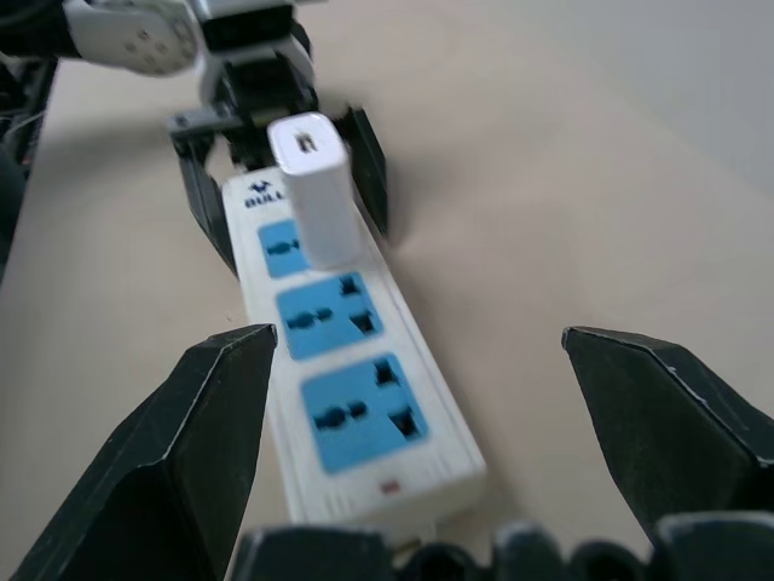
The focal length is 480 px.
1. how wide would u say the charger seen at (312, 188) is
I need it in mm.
Maybe 24 millimetres.
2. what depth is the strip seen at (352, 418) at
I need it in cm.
Its depth is about 15.7 centimetres.
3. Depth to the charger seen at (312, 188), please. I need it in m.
That's 0.168 metres.
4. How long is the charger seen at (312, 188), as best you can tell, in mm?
I'd say 61 millimetres.
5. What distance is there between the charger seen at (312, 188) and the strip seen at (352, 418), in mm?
Somewhere around 80 millimetres.
